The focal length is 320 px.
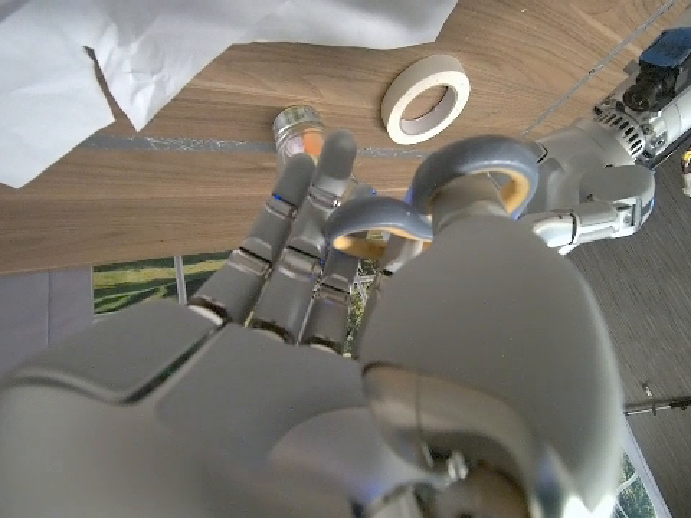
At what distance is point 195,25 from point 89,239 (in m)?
0.349

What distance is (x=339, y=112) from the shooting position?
40.7 centimetres

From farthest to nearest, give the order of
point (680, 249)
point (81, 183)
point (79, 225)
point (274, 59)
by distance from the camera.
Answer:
point (680, 249)
point (79, 225)
point (81, 183)
point (274, 59)

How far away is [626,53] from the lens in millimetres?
489

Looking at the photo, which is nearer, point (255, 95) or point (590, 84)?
point (255, 95)

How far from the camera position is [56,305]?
0.491 meters

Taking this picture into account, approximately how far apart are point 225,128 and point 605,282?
1975mm

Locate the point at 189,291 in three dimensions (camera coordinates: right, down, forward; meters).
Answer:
(-0.266, 0.053, 0.570)

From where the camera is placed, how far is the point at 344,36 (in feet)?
1.032

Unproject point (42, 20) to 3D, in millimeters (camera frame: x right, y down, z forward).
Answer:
(-195, -142, 228)

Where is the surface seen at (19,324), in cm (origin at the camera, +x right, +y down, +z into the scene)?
(-43.9, 8.3, 46.6)

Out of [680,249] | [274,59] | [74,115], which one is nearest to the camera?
[74,115]

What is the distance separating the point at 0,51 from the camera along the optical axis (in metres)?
0.225

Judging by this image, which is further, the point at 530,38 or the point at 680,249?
the point at 680,249

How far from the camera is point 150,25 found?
247 mm

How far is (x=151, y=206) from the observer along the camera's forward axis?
0.449 m

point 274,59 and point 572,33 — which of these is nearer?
point 274,59

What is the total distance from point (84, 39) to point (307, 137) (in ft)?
0.621

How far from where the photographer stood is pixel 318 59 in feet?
1.097

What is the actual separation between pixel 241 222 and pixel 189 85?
25.7cm

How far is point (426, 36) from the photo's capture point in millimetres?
344

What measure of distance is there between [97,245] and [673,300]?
2.123 meters

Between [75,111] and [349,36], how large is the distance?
0.787 feet
